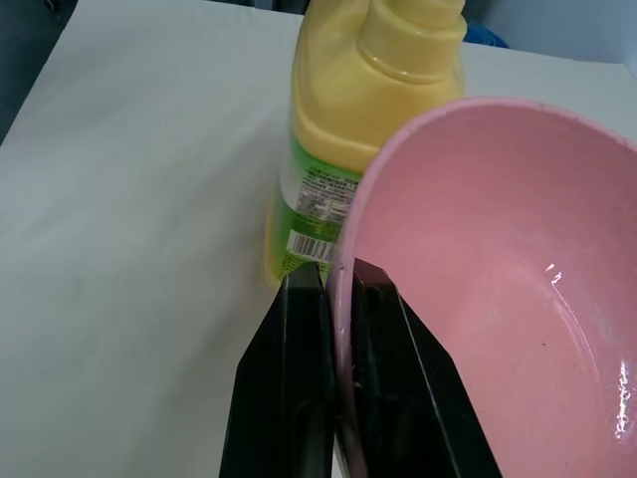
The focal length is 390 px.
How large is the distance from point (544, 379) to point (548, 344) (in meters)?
0.01

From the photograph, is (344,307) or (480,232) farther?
(480,232)

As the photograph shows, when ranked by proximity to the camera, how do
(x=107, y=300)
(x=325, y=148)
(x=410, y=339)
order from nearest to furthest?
(x=410, y=339), (x=325, y=148), (x=107, y=300)

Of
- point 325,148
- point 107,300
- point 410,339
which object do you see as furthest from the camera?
point 107,300

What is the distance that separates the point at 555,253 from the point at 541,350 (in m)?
0.04

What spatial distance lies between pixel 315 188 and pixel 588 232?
10.0 centimetres

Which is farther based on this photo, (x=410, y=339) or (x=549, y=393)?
(x=549, y=393)

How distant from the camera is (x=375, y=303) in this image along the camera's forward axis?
0.07 meters

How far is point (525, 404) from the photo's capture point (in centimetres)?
13.4

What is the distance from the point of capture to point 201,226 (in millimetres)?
239

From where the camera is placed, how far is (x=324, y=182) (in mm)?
133

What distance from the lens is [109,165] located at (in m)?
0.26

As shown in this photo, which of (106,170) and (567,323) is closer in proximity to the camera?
(567,323)

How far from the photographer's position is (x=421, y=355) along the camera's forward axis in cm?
6.4

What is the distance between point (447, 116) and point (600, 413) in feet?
0.41

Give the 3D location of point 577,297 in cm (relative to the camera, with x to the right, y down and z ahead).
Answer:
(10.0, 2.2, 14.7)

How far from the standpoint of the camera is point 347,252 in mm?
77

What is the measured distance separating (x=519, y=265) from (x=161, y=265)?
0.590ft

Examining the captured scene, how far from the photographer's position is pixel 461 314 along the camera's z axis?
5.37 inches

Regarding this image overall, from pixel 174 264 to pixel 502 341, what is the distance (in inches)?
6.69

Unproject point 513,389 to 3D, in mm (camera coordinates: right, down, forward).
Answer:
(69, 52, 134)

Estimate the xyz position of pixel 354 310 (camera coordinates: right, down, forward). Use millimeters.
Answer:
(7, 13, 70)

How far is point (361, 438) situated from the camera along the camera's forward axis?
2.38 inches
